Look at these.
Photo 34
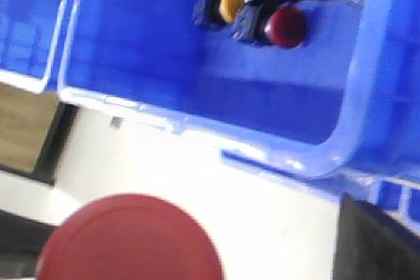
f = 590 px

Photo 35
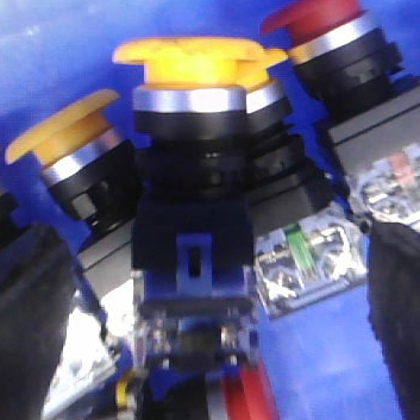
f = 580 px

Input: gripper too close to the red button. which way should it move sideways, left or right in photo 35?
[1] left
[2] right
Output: 1
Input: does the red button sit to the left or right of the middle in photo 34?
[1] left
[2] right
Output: 1
